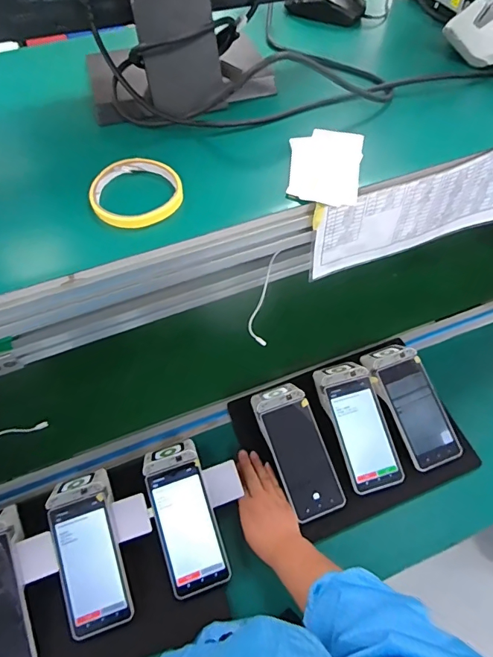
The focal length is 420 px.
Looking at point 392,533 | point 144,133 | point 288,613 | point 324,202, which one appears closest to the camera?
point 324,202

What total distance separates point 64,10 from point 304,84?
0.895ft

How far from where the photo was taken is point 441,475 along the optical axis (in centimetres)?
68.1

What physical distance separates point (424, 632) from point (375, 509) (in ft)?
0.929

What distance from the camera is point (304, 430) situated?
26.38 inches

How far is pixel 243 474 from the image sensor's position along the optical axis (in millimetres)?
660

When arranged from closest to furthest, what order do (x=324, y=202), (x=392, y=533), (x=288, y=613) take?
(x=324, y=202) < (x=288, y=613) < (x=392, y=533)

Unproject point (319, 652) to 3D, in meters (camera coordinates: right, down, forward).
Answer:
(0.054, 0.237, 0.311)

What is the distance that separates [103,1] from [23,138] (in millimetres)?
178

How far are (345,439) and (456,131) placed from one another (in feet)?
1.478

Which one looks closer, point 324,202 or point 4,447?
point 324,202

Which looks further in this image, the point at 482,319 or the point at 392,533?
the point at 482,319

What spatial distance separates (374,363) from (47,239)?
521mm

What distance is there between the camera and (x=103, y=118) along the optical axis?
0.477 m

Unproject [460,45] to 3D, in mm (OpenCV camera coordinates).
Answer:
(260, -344, 515)

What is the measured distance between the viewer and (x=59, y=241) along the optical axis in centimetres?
49.1

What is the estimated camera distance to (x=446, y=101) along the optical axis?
1.657 ft

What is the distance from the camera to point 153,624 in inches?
22.83

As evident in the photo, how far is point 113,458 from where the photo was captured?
2.331 feet

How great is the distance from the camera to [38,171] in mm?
507

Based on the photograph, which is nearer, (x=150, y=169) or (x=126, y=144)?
(x=150, y=169)

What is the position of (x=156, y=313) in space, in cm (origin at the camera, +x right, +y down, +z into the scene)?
(-13.6, -2.3, 63.6)

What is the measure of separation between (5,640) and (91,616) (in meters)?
0.114
